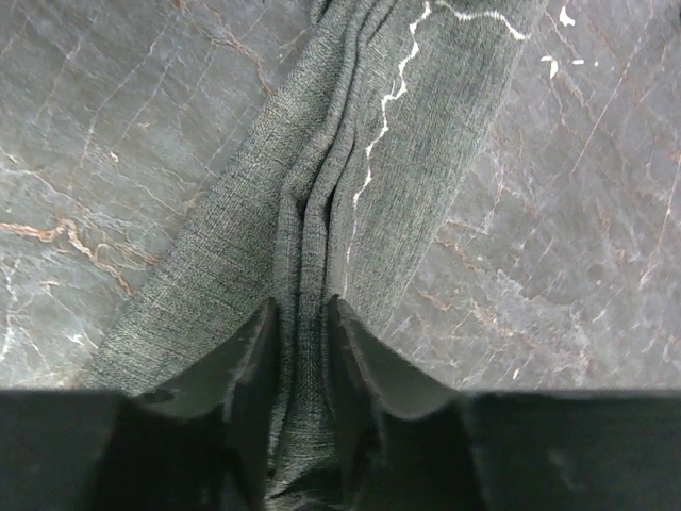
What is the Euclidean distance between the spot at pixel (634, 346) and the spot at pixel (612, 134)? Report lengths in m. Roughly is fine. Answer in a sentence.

The distance from the spot at pixel (634, 346) to the spot at pixel (612, 134) is 0.13 m.

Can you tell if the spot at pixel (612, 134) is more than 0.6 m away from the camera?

no

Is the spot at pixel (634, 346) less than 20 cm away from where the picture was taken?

no

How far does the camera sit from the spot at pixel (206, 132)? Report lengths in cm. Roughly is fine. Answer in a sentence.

In camera coordinates, the spot at pixel (206, 132) has a depth of 17 cm.

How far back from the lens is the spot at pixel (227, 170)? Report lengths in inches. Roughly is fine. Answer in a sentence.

The estimated depth of the spot at pixel (227, 170) from the camera is 6 in.

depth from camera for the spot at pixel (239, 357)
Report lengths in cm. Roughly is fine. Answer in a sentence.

The spot at pixel (239, 357) sits 9 cm from the camera.

